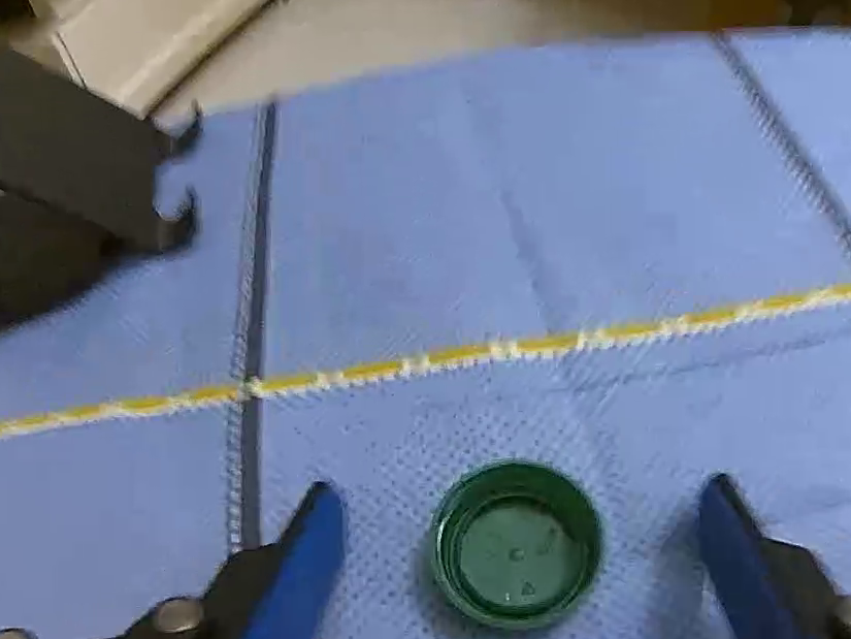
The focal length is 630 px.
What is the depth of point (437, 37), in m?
1.064
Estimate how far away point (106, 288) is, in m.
0.168
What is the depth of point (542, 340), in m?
0.152
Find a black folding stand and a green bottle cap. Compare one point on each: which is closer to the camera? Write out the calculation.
Black folding stand: at (73, 165), depth ~ 15.8 cm
Green bottle cap: at (514, 533), depth ~ 12.3 cm
Comparison: 12.3 < 15.8
Closer to the camera: green bottle cap
